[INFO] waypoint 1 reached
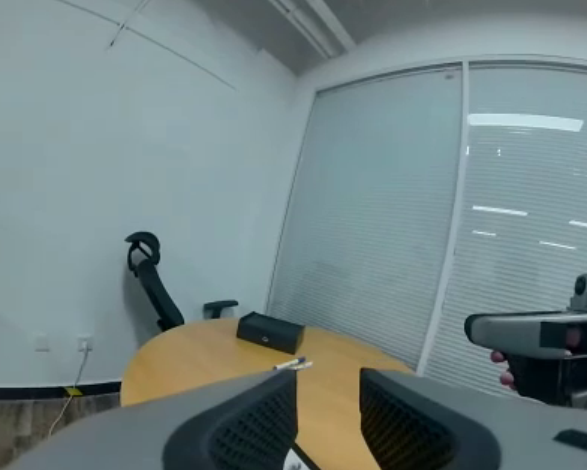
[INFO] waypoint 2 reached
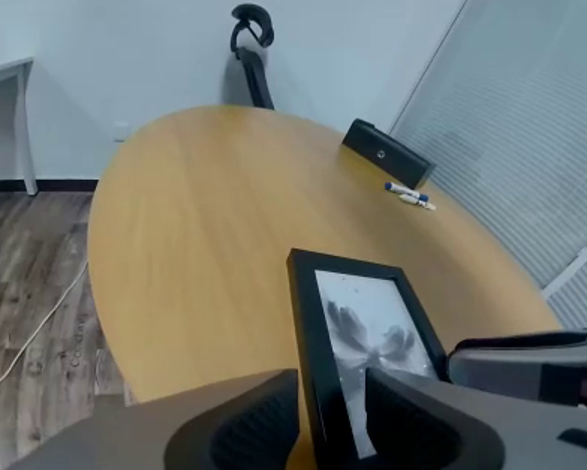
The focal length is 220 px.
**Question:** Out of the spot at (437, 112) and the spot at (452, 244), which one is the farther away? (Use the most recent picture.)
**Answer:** the spot at (437, 112)

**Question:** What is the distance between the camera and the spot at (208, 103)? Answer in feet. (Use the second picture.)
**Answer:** 3.9 feet

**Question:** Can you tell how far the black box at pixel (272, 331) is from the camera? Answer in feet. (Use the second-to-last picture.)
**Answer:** 2.8 feet

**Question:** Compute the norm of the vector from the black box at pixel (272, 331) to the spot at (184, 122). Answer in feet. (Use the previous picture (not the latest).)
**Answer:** 4.6 feet

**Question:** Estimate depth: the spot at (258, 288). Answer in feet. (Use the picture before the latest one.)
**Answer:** 5.9 feet

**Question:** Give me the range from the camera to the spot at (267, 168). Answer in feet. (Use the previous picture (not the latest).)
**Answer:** 6.4 feet

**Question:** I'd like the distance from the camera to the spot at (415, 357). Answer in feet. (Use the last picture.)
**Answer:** 0.4 feet

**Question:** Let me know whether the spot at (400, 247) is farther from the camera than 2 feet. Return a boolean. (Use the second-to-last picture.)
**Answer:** true

